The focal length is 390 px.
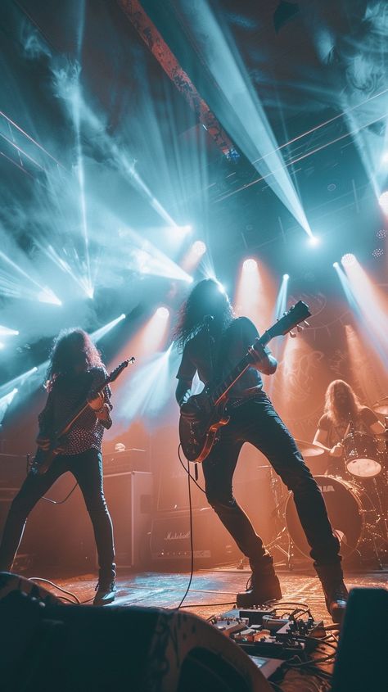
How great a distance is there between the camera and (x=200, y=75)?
5.49m

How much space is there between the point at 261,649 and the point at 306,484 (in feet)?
3.28

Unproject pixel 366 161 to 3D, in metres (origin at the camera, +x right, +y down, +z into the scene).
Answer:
(2.85, -3.04, 6.44)

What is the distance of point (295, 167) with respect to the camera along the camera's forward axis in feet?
22.1

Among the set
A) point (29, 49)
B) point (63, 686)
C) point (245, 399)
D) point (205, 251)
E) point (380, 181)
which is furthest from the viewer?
point (205, 251)

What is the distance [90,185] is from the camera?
7258 millimetres

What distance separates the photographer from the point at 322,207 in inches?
280

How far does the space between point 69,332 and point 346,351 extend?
470 cm

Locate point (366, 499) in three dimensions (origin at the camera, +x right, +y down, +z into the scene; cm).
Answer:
(200, 178, 451)

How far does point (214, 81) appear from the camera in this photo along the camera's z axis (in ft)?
18.8

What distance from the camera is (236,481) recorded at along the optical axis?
6.20m

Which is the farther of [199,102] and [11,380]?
[11,380]

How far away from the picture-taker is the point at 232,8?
16.9ft

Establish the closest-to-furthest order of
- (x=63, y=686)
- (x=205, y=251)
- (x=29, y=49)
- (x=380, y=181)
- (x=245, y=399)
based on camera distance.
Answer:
(x=63, y=686) < (x=245, y=399) < (x=29, y=49) < (x=380, y=181) < (x=205, y=251)

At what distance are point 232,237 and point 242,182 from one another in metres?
1.29

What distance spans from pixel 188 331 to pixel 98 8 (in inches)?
174

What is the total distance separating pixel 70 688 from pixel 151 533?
19.4 feet

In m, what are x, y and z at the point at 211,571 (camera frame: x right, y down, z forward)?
(0.23, 2.90, 5.02)

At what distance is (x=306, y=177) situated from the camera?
22.4ft

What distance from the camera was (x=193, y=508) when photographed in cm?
614

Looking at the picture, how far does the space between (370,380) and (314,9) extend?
211 inches

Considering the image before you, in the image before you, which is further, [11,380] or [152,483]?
[11,380]
